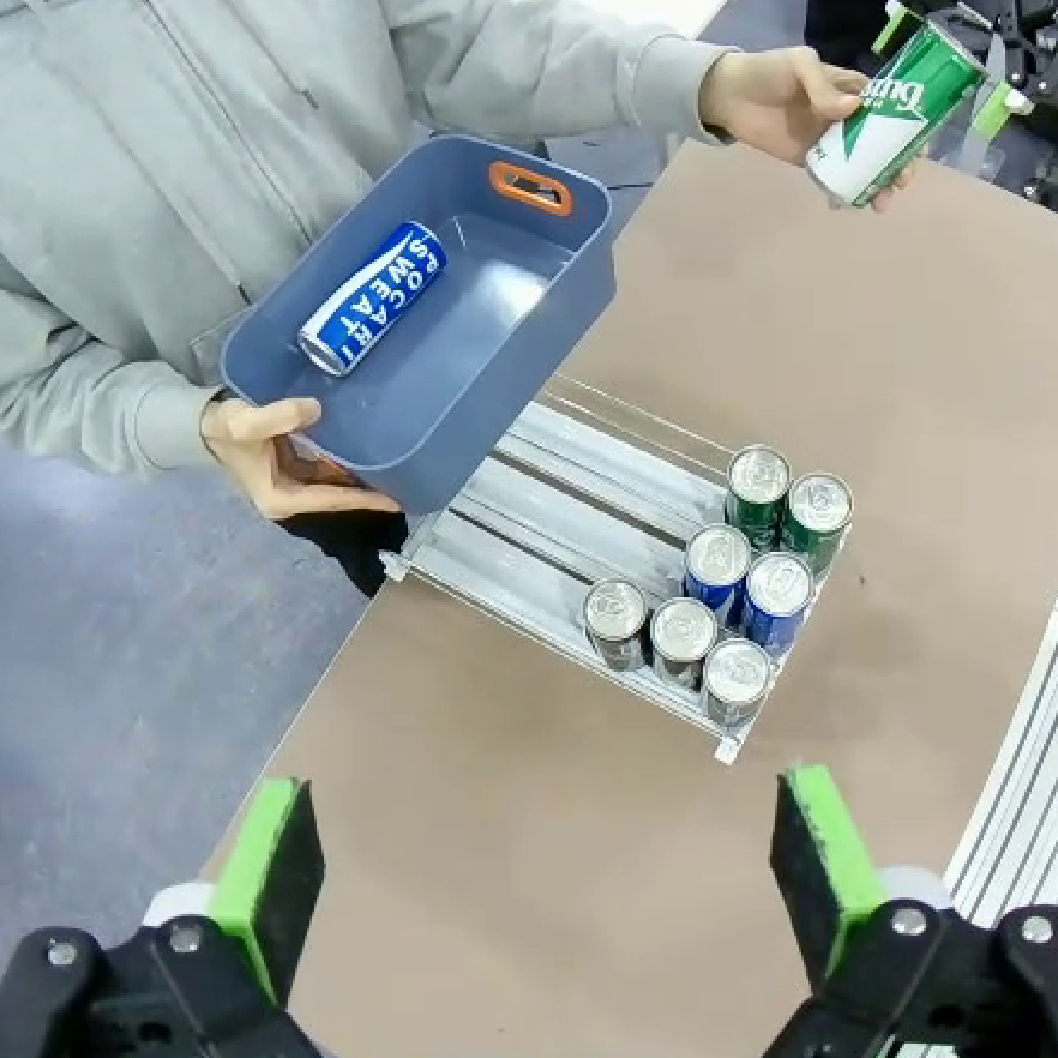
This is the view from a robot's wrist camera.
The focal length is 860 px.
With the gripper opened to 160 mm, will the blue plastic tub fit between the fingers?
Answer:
No
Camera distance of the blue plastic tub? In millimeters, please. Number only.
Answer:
655
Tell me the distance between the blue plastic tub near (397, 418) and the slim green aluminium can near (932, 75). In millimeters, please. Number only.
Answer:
451
